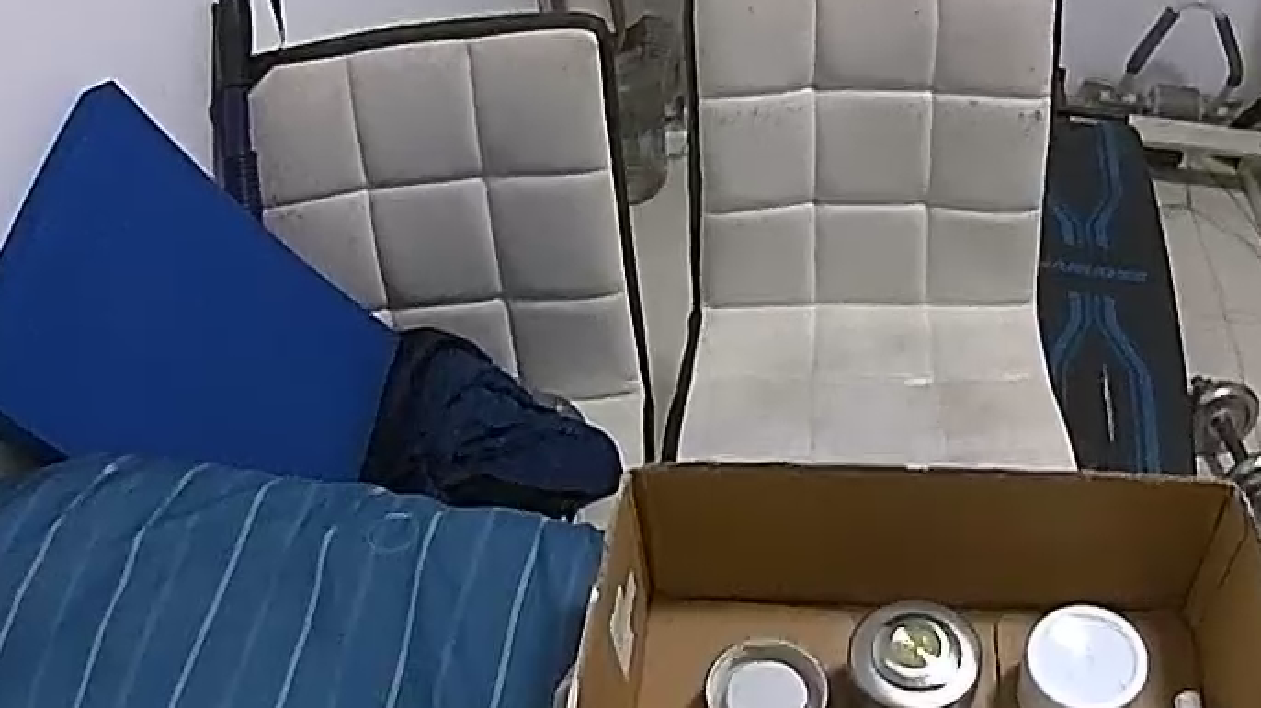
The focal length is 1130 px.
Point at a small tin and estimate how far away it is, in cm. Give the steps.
Location: (765, 694)
Opposite edges: (703, 695), (829, 695)
Size in pixels = 829 - 703 = 126 px
Actual size ≈ 6.7 cm
Depth = focal length × actual size / size in pixels = 1130 × 6.7 / 126 = 60.1 cm
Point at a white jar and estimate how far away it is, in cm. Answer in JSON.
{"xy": [1087, 672], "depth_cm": 58.0}
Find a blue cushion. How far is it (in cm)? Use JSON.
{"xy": [146, 308], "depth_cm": 79.5}
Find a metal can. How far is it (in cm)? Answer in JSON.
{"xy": [912, 675], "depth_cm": 56.8}
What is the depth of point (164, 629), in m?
0.612
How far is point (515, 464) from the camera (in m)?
1.082
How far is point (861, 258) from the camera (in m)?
1.270
